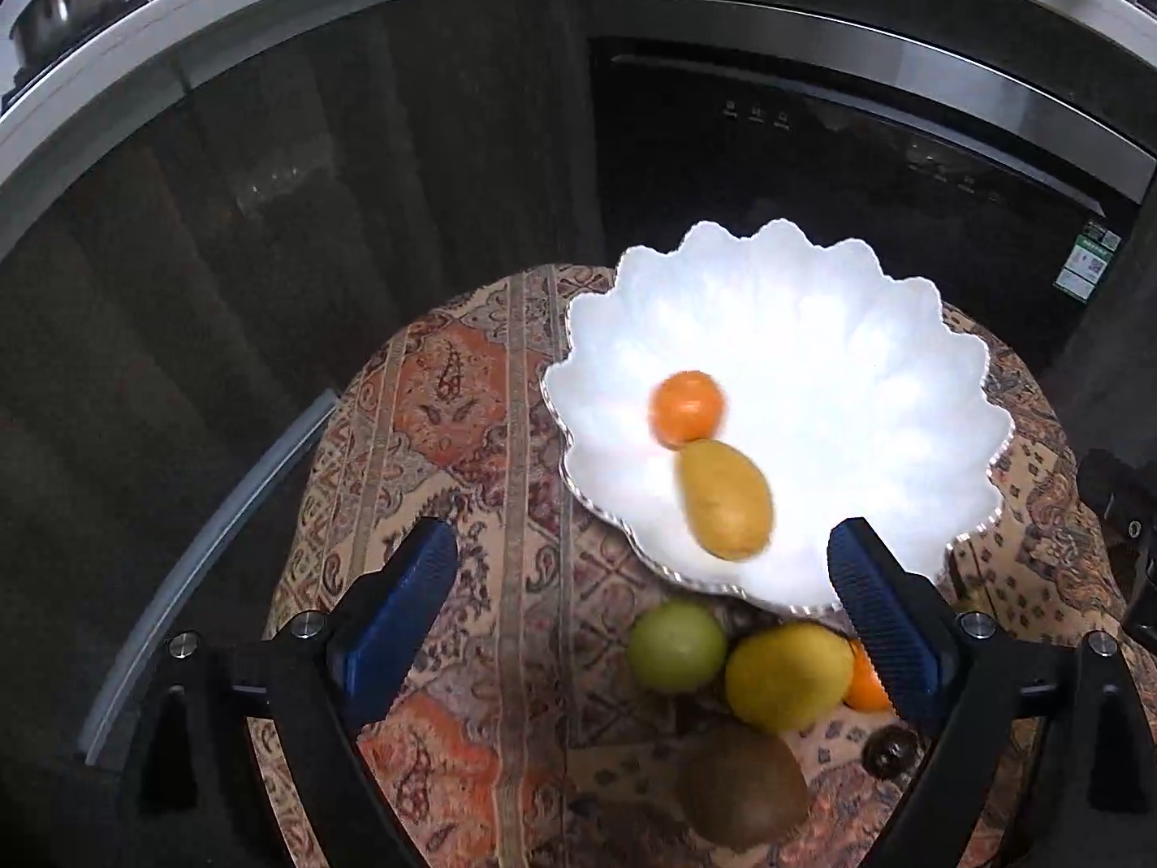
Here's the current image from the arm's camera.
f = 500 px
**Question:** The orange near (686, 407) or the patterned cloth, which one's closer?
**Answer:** The patterned cloth.

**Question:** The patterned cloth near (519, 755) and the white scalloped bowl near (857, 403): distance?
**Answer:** Around 30.6 cm, point to point.

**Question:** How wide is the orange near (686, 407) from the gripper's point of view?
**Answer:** Probably around 4.6 cm.

